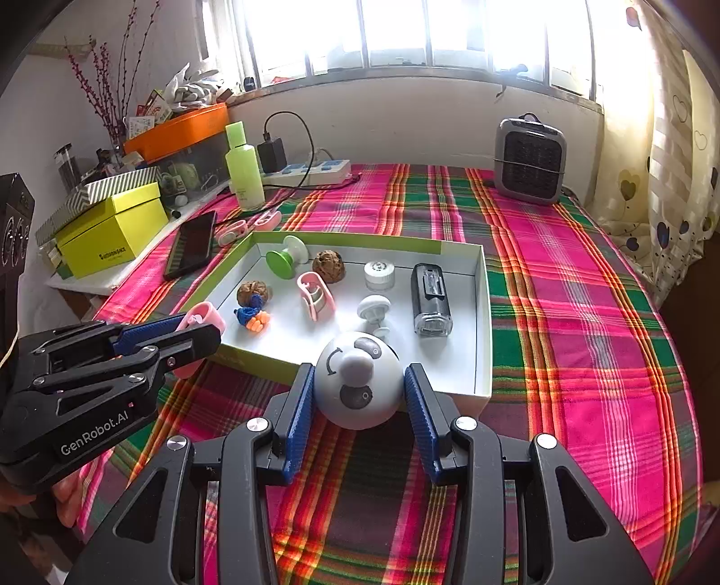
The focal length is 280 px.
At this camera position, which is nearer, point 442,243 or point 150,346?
point 150,346

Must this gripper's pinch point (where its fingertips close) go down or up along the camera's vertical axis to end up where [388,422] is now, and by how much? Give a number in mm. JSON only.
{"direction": "down", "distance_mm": 39}

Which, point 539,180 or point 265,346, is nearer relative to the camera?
point 265,346

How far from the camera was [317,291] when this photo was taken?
23.6 cm

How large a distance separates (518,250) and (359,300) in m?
0.191

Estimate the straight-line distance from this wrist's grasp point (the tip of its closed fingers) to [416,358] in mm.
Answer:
76

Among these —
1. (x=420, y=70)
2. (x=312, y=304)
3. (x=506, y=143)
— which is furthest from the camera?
(x=420, y=70)

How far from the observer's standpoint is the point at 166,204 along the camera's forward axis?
54.8 cm

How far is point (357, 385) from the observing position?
0.106m

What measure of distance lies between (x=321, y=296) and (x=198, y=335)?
11.7cm

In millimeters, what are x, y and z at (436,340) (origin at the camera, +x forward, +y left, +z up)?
(201, -59, -29)

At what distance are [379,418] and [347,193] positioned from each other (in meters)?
0.380

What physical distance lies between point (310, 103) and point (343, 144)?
0.444 feet

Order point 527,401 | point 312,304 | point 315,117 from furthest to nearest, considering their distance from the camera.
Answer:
point 315,117 → point 312,304 → point 527,401

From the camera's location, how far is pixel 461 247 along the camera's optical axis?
0.231m

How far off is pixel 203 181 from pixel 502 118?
716 millimetres

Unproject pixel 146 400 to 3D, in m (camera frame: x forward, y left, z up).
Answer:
(0.078, 0.080, -0.037)

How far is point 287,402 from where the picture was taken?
0.090 meters

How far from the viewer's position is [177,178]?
1.672ft

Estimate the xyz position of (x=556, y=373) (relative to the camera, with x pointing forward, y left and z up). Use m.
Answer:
(0.164, -0.149, -0.054)

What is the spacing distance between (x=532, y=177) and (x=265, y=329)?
0.422 metres

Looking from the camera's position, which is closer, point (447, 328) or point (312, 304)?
point (447, 328)

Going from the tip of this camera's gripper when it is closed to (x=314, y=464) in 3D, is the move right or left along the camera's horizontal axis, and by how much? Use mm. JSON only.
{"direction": "left", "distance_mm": 27}

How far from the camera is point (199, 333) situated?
13.2 centimetres

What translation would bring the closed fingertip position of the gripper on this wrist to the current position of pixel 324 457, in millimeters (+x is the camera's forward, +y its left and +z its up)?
(20, 21, -58)

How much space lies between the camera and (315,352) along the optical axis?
206 mm

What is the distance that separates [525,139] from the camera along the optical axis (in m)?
0.300
